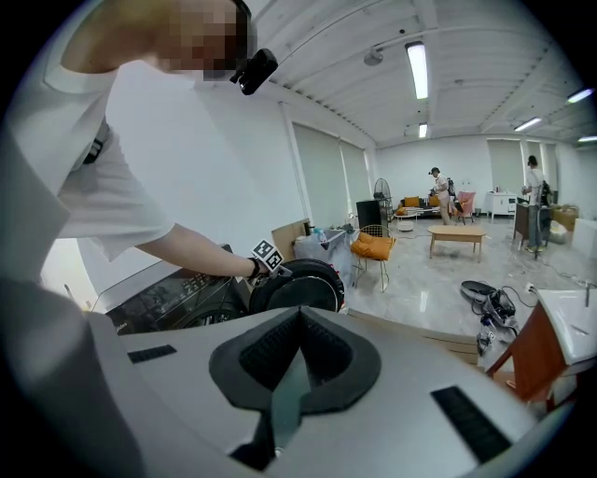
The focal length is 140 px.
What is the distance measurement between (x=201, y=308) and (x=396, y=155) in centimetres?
616.0

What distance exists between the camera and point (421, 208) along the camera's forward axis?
3813 millimetres

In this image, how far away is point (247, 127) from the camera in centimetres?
126.5

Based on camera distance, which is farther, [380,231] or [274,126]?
[380,231]

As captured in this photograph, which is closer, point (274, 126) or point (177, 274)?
point (177, 274)

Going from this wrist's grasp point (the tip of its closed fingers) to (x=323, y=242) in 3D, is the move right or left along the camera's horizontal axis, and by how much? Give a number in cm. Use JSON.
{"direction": "right", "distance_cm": 23.9}

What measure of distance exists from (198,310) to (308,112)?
9.234ft

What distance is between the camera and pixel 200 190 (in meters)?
1.024

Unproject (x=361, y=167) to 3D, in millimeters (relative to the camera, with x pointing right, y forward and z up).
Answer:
(1903, 3930, 2151)

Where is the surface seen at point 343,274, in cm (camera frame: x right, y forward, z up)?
(51.9, 161.3, -46.0)

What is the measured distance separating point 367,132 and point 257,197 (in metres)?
4.115

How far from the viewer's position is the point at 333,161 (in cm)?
282.8

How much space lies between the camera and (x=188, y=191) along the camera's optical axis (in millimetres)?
959

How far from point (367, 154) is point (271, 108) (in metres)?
4.002

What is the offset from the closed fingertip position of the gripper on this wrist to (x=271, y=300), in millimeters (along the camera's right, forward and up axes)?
(-117, 467, -223)

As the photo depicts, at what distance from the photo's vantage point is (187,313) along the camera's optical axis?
0.344 meters

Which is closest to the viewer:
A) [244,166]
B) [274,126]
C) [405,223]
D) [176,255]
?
[176,255]

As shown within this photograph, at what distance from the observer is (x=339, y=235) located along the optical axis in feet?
4.961

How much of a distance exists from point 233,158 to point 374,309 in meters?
2.151

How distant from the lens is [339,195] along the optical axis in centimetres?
300.9

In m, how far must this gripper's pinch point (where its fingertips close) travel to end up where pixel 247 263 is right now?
0.351

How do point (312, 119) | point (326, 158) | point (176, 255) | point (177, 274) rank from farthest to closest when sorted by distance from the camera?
point (326, 158) > point (312, 119) > point (177, 274) > point (176, 255)

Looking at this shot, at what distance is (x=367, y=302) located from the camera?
1471 millimetres

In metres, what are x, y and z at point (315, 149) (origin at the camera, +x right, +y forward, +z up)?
(0.288, 2.391, 1.629)

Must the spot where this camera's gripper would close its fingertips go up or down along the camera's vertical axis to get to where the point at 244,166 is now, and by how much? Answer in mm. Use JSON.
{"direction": "up", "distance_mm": 767}

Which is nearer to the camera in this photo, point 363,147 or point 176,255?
point 176,255

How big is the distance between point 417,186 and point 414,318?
4.903 m
